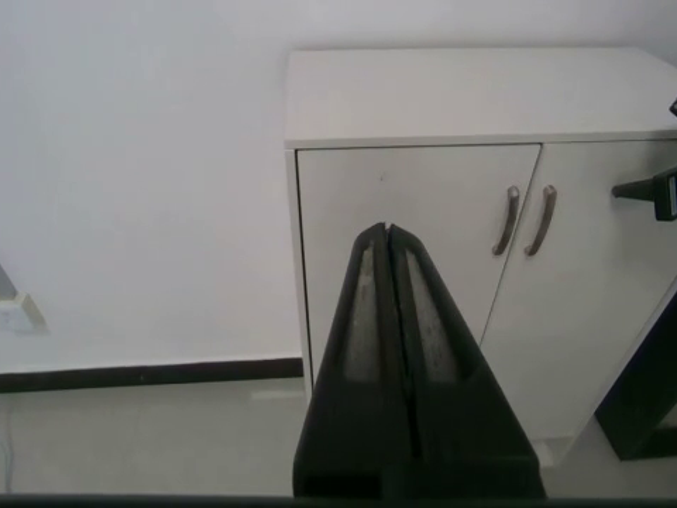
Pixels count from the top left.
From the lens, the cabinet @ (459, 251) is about 0.574 m away.
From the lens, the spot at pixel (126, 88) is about 0.712 m away.
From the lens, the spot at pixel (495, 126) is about 0.478 m away.
